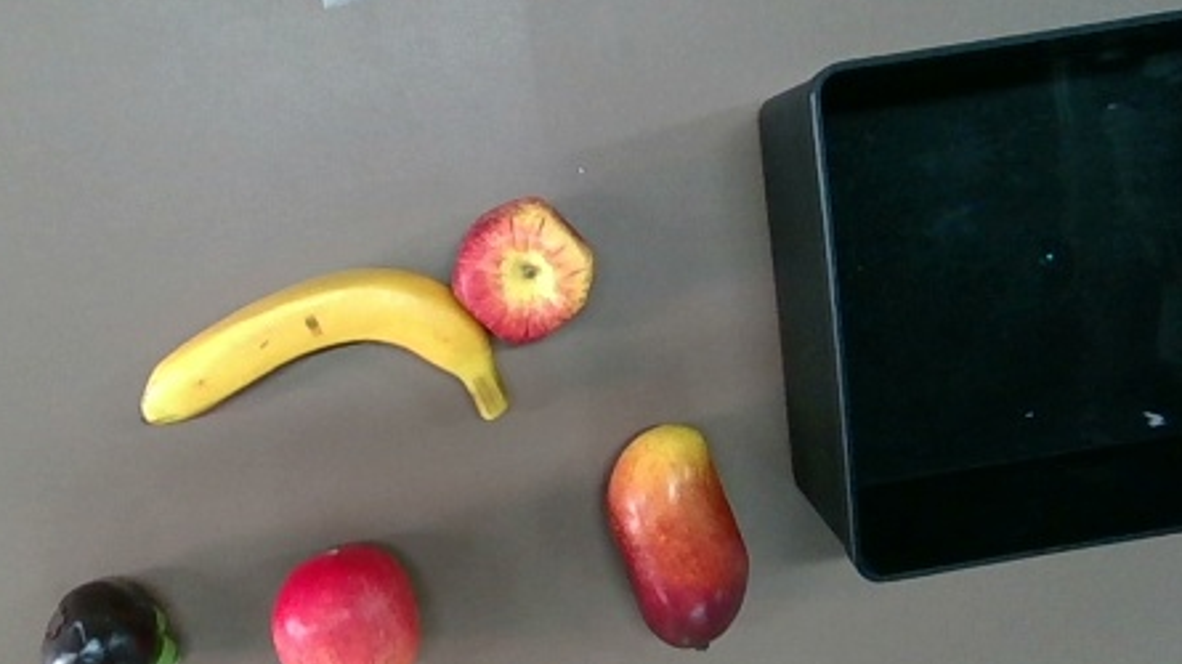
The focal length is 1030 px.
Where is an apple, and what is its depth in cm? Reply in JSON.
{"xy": [524, 266], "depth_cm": 49.1}
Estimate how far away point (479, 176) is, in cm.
54.5
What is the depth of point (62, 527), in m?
0.57
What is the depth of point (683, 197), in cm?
55.1
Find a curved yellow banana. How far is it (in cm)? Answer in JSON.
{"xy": [325, 335], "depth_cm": 51.9}
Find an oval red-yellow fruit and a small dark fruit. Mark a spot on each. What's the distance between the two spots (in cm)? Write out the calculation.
Oval red-yellow fruit: at (675, 532), depth ≈ 52.9 cm
Small dark fruit: at (104, 641), depth ≈ 52.5 cm
Offset in the image plane ≈ 29.8 cm
Depth offset = 52.9 − 52.5 = 0.4 cm
Total distance = √(offset in the image plane² + depth offset²) = √(29.8² + 0.4²) = 29.8 cm
